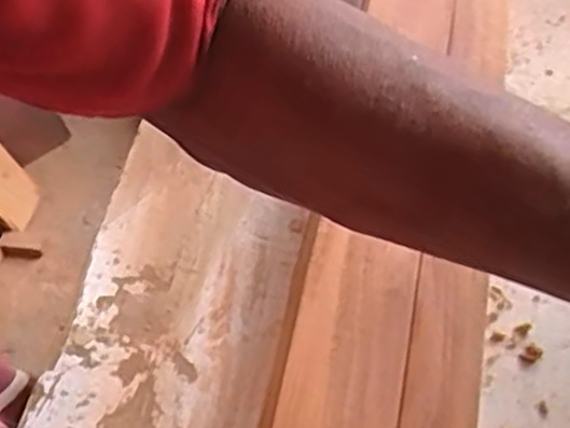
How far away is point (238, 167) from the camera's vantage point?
322 millimetres

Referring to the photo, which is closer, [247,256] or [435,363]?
[435,363]

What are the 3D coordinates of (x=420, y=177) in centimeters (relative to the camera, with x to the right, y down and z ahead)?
(4.6, -1.2, 26.2)

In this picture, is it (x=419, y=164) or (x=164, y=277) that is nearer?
(x=419, y=164)

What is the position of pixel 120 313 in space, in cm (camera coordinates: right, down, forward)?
(-9.7, 5.8, 46.3)

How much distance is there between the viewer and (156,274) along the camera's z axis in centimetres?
47.6

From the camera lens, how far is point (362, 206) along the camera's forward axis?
287 mm

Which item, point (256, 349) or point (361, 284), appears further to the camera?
point (256, 349)

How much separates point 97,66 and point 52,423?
9.07 inches

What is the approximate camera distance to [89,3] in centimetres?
26.3

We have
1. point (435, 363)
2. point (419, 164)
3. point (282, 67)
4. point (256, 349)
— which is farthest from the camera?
point (256, 349)

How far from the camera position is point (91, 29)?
0.270 metres

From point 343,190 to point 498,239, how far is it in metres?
0.059

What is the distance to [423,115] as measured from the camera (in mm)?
264

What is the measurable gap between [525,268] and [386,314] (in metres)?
0.144

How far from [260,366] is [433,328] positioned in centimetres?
10.2

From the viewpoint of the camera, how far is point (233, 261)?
47.7 centimetres

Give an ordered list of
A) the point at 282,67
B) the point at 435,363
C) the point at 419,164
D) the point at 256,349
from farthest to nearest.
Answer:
the point at 256,349 → the point at 435,363 → the point at 282,67 → the point at 419,164

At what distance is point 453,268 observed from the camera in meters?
0.407

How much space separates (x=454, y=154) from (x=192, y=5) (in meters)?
0.114

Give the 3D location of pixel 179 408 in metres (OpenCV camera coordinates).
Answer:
(-0.057, 0.105, 0.426)

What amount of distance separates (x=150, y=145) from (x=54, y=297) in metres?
1.035

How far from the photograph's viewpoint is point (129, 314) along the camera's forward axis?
46.3 cm
